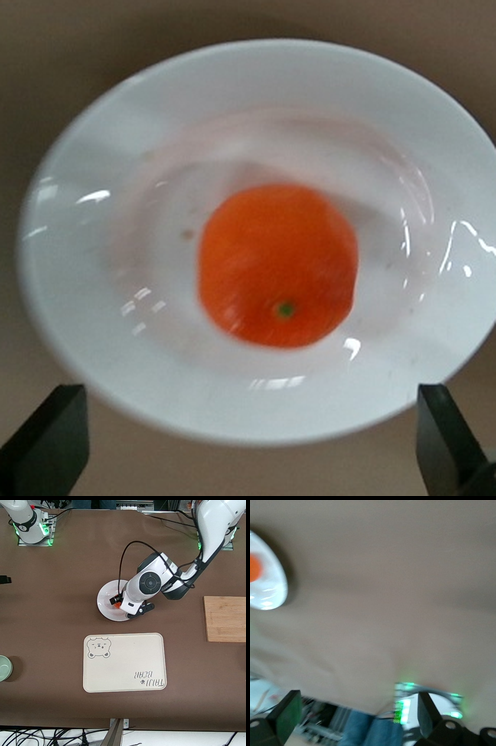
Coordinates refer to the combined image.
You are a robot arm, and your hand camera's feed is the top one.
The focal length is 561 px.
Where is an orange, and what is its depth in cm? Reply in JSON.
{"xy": [277, 266], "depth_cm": 22.9}
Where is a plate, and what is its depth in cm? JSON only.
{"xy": [110, 148], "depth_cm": 23.5}
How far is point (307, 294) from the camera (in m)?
0.230
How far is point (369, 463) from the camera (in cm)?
36.4
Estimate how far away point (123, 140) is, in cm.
23.4
